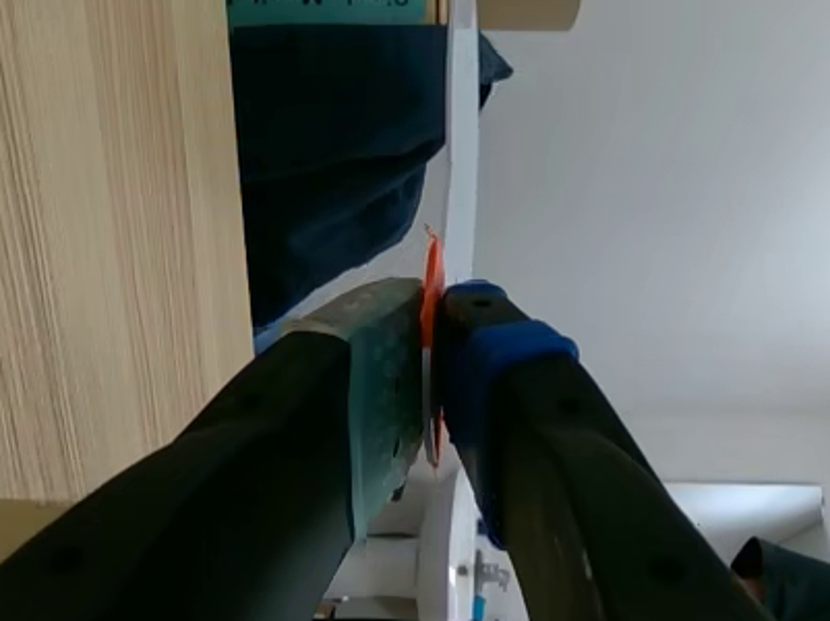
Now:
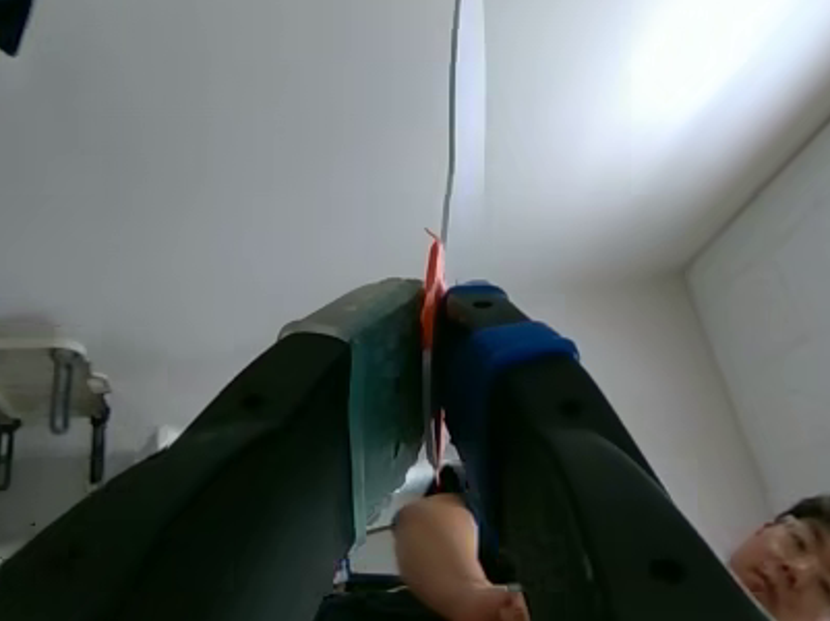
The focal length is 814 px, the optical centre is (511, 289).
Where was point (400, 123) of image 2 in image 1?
[750, 223]
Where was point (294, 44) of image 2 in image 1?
[668, 137]
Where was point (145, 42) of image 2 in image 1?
[536, 121]
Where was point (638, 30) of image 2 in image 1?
out of view
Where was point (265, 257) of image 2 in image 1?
[588, 328]
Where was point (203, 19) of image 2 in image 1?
[591, 107]
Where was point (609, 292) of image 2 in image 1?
out of view
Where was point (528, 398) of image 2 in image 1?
on the gripper
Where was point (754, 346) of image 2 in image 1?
out of view
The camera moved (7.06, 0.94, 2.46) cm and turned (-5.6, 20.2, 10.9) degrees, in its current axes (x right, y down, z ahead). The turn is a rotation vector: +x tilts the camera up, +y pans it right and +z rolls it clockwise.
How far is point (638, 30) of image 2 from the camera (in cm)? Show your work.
In image 1: out of view, so can't triangulate
Depth: about 148.9 cm
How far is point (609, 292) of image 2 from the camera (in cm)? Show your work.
In image 1: out of view, so can't triangulate
Depth: about 275.4 cm
